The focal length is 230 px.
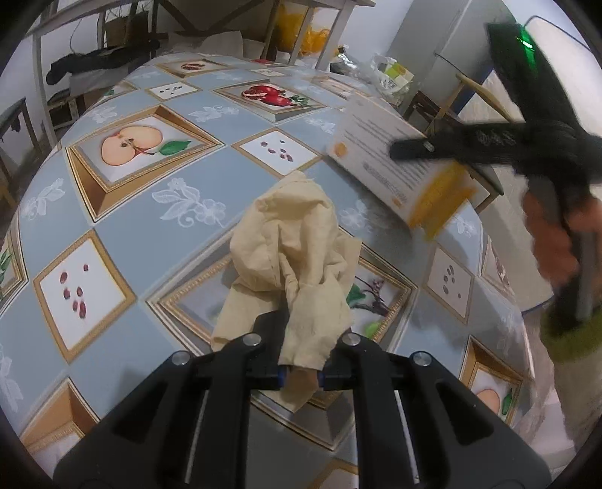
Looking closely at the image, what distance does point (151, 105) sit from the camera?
8.12 inches

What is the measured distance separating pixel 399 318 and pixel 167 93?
370 millimetres

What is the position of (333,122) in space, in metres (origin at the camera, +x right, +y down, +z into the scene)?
(0.042, -0.161, 0.287)

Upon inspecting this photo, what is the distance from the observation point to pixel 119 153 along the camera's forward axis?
6.04 inches

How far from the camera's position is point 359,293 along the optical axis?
15.0 centimetres

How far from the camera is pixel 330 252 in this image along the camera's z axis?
0.361 feet

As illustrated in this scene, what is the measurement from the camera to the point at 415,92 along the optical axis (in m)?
1.18

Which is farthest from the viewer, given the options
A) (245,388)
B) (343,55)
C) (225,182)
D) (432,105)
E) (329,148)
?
(343,55)

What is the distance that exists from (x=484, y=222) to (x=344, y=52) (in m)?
1.60

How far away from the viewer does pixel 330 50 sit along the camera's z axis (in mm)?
521

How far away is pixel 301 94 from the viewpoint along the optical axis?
0.32 metres

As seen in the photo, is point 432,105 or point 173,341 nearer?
point 173,341

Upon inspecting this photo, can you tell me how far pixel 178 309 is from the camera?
0.361 ft

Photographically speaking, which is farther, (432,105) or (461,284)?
(432,105)

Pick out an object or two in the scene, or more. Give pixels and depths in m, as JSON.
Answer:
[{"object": "crumpled beige paper towel", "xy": [294, 260], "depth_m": 0.106}, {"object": "grey-blue tablecloth", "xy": [151, 233], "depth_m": 0.128}]

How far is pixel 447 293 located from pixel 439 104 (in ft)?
4.67

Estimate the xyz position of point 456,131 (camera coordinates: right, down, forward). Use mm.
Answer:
(90, -64, 102)

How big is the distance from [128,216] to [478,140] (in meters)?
0.23
